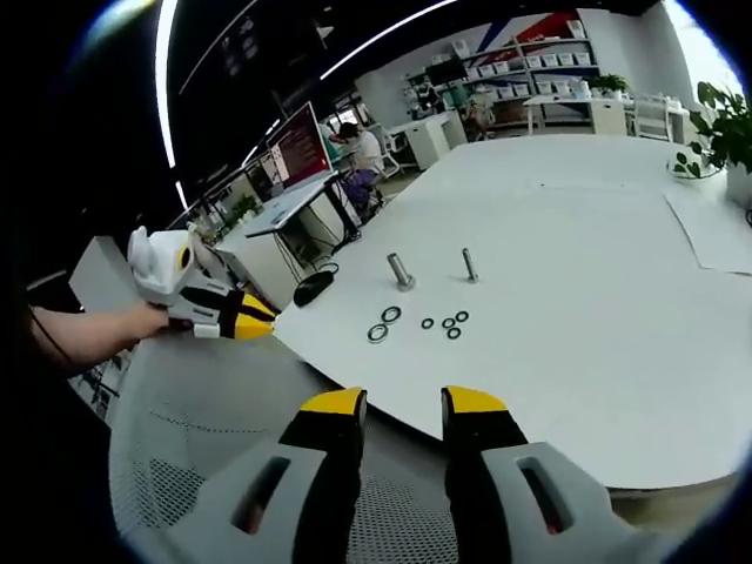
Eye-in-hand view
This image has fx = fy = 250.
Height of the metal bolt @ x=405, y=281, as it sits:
6.2 centimeters
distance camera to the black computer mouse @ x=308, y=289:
54.6 centimeters
